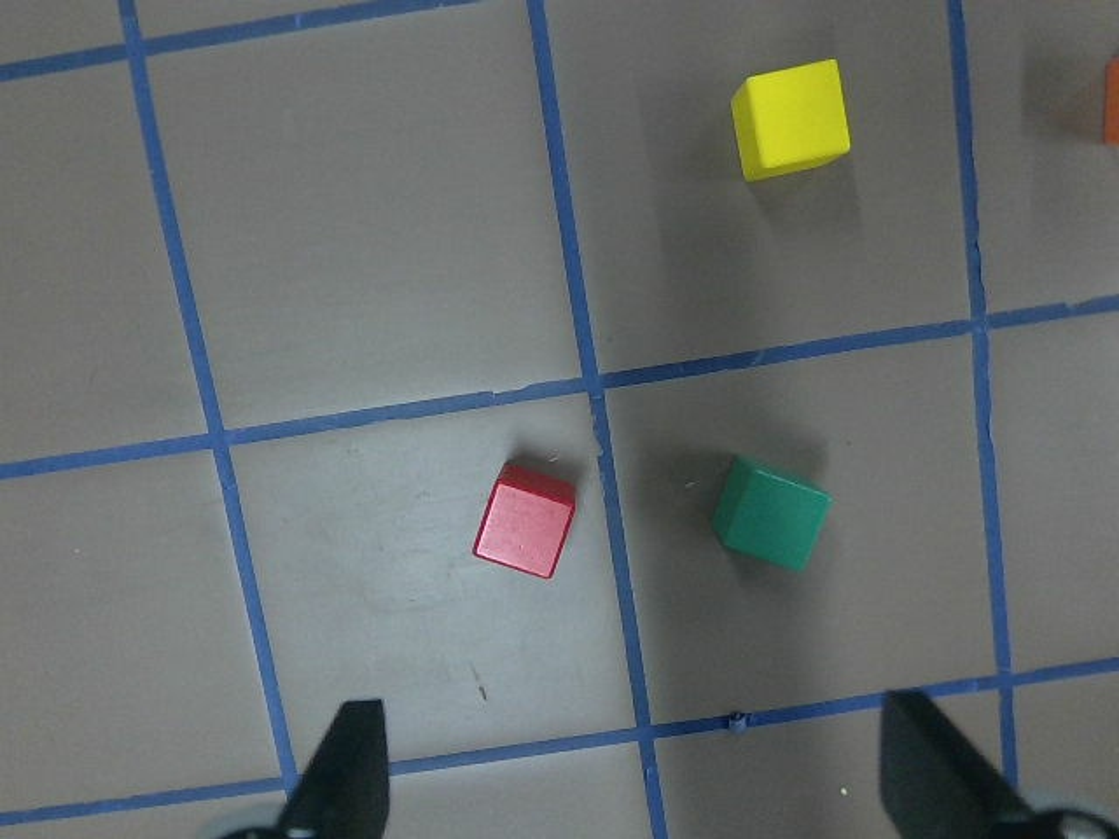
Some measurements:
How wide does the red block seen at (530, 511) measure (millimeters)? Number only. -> 49
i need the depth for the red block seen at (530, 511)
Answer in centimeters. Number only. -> 46.9
